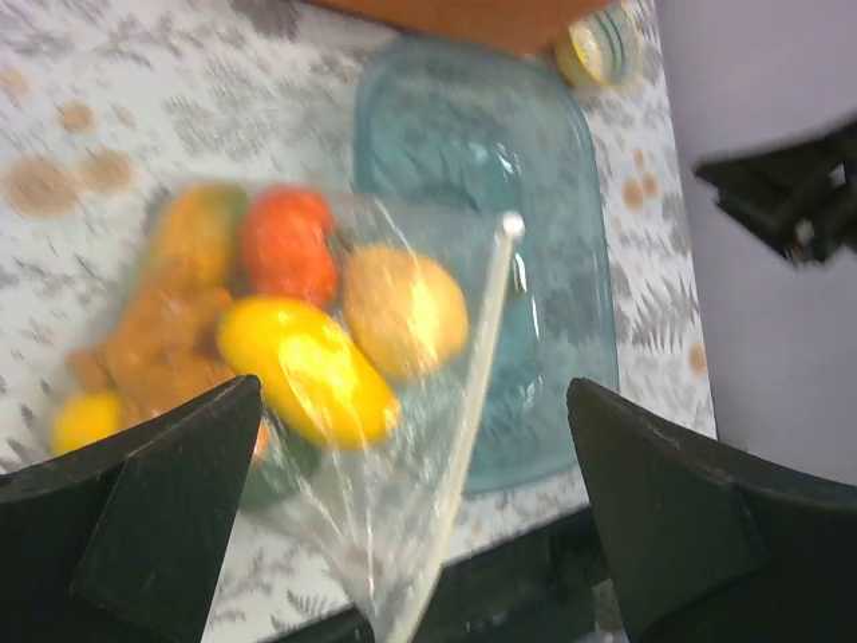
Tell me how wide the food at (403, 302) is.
3.4 inches
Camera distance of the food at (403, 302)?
12.1 inches
